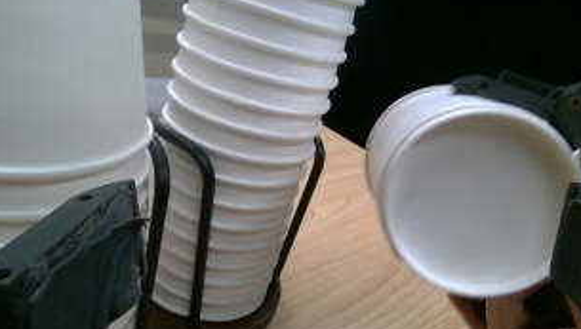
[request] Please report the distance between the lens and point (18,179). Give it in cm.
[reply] 12.9
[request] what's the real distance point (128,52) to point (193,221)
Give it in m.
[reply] 0.101
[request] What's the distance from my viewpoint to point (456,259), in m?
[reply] 0.138
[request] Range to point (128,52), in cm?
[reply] 15.0
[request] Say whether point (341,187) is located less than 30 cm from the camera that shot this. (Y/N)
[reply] N.
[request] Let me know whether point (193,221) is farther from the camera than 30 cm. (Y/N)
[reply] N.
